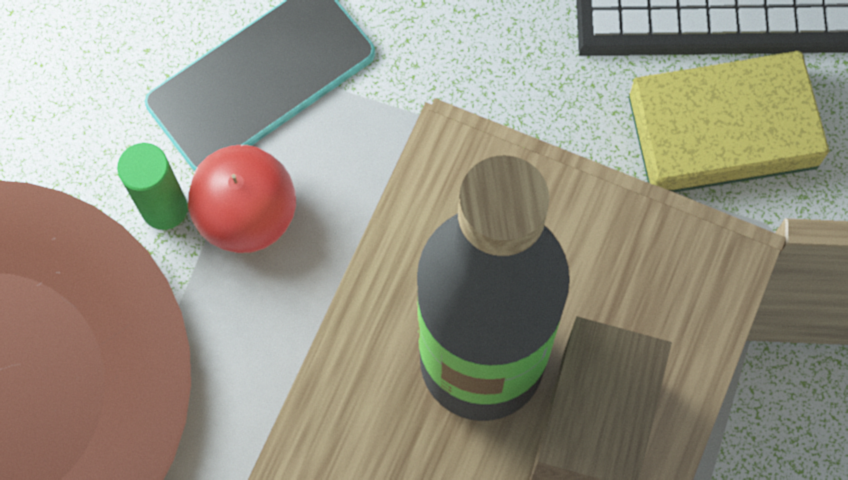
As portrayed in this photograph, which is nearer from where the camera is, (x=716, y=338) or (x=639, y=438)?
(x=639, y=438)

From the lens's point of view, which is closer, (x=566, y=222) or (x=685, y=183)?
(x=566, y=222)

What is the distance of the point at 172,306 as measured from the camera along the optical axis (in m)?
0.897

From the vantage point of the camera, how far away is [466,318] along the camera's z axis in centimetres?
55.7

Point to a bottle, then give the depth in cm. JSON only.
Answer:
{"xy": [491, 293], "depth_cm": 54.0}

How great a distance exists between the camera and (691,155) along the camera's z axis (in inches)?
36.16

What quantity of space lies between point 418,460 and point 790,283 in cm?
23.4

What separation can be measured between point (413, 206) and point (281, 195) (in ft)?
0.573

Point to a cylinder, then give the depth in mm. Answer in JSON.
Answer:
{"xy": [152, 185], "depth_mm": 864}

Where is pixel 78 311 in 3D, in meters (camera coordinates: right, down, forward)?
(-0.214, 0.044, 0.915)

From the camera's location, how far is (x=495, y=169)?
49.4 cm

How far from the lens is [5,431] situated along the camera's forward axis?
892 millimetres

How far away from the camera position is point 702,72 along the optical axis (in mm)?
936

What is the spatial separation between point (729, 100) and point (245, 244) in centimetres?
31.5

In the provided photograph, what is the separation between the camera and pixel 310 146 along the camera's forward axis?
0.952 meters

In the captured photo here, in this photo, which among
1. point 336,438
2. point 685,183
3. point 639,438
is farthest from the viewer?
point 685,183

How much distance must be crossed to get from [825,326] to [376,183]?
290mm

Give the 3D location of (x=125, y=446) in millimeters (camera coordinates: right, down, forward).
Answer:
(-178, 123, 882)

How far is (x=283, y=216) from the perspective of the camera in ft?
2.932
